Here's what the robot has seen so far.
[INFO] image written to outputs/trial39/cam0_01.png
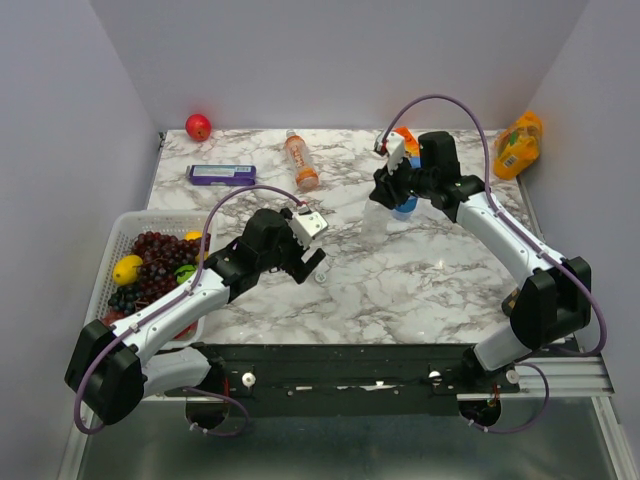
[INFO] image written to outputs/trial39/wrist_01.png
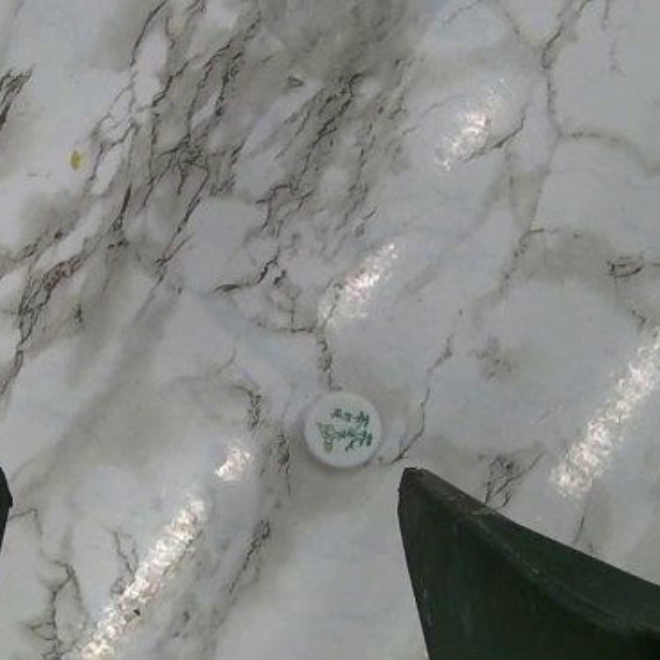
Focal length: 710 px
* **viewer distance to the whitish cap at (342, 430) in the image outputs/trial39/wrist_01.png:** 10.4 inches
